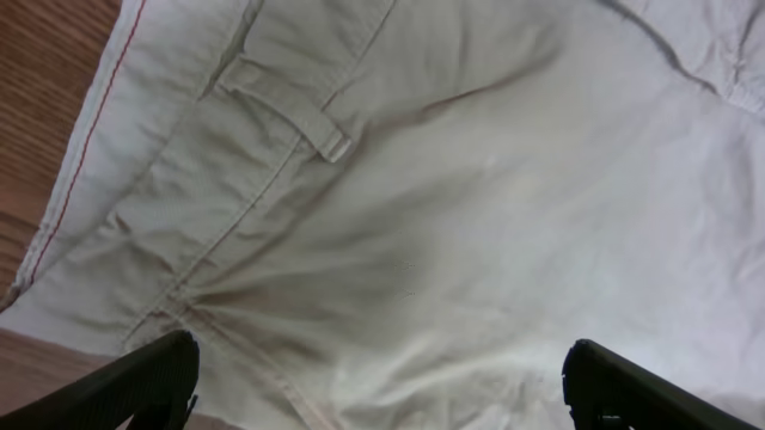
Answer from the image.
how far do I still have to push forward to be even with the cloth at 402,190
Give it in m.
Looks like 0.097 m.

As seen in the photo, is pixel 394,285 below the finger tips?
No.

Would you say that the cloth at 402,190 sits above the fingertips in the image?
Yes.

